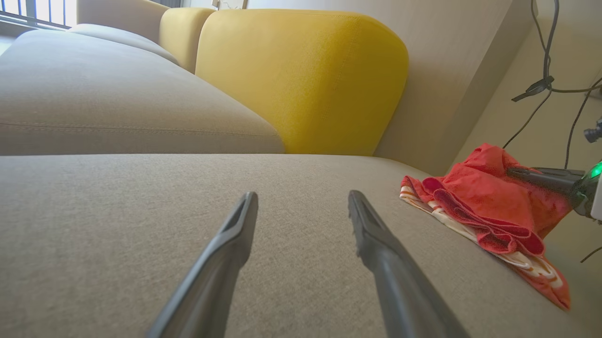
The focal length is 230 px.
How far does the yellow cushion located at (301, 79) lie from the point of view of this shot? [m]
approximately 0.624 m
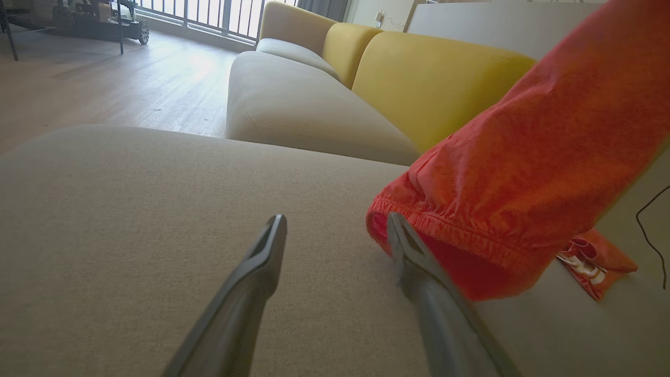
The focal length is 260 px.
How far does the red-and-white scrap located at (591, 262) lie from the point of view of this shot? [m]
approximately 0.356 m
